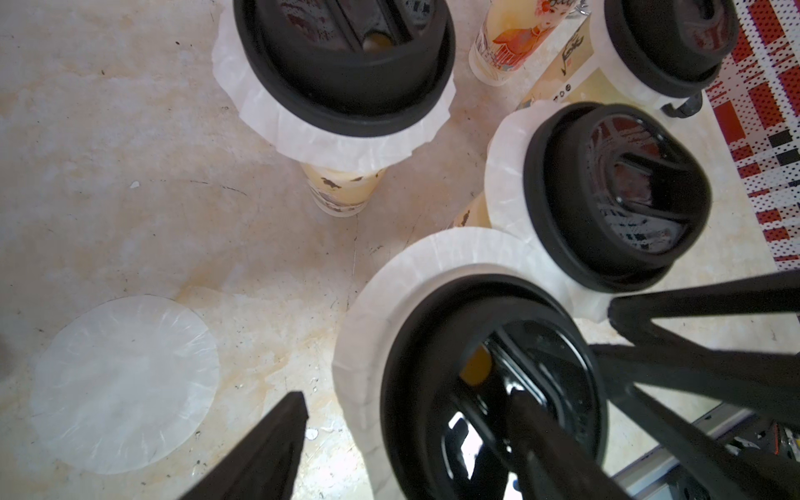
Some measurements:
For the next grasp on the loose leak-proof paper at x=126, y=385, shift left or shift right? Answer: left
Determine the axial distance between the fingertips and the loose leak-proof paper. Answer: 3 inches
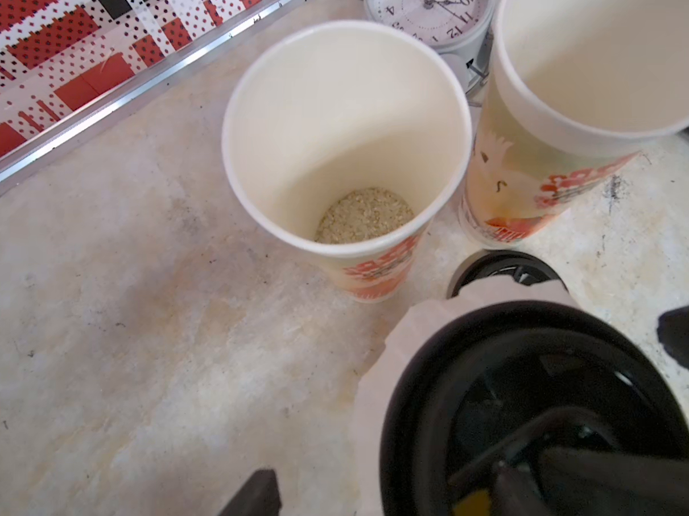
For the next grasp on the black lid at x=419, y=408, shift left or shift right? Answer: right
